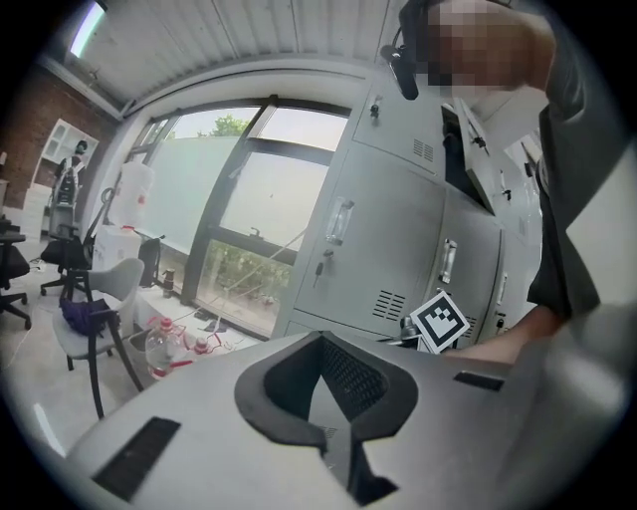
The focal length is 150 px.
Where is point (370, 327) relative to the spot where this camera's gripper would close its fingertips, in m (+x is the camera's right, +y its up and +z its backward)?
(0.117, -0.112, -0.210)

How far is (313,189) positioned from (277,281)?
28.35 inches

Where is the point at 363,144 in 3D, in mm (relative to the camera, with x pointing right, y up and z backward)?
(126, 302, -341)

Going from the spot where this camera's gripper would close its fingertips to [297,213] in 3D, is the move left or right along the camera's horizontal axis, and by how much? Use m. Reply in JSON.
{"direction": "left", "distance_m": 0.151}

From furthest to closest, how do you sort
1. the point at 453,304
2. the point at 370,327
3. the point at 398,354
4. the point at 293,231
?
the point at 293,231 > the point at 370,327 > the point at 453,304 > the point at 398,354

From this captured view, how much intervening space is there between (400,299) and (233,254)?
45.61 inches

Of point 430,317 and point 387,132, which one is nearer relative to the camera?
point 430,317

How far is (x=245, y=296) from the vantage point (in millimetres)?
1084

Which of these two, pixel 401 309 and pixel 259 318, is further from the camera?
pixel 259 318

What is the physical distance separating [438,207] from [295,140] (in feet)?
4.13

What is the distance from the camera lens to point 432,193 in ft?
1.08

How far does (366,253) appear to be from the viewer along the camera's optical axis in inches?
12.92

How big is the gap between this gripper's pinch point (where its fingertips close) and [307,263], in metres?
0.23

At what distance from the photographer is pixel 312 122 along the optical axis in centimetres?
111.7

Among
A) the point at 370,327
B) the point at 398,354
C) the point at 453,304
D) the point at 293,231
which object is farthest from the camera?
the point at 293,231

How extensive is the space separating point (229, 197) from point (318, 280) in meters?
1.18

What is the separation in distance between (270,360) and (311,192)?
43.43 inches

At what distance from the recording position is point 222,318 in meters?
1.02

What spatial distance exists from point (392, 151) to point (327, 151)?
0.89 meters

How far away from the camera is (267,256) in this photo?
1049 millimetres

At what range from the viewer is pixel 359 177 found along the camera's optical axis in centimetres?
33.7

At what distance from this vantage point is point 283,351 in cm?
8.2

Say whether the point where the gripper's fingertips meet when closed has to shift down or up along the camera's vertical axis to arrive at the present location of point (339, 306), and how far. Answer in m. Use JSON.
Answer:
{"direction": "down", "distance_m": 0.058}

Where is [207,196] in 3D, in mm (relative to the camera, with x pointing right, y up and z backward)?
(-951, 520, -1085)

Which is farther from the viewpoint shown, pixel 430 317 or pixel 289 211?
pixel 289 211

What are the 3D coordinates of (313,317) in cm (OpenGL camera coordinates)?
(-0.9, -13.7, -32.4)

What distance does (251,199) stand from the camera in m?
1.08
